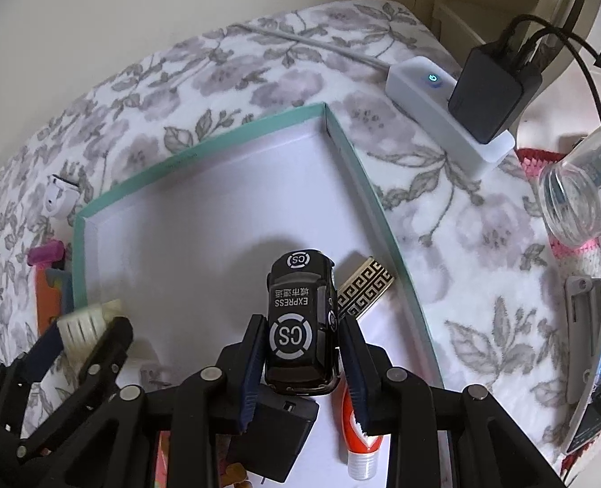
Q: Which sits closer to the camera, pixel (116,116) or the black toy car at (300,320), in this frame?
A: The black toy car at (300,320), it seems.
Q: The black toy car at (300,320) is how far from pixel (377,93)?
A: That's roughly 20.6 cm.
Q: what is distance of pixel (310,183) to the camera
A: Roughly 19.0 cm from the viewpoint.
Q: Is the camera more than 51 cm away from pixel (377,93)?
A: nope
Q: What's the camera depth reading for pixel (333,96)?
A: 21.4 cm from the camera.
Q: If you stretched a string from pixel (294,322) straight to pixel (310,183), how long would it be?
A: Somewhere around 11.2 cm.
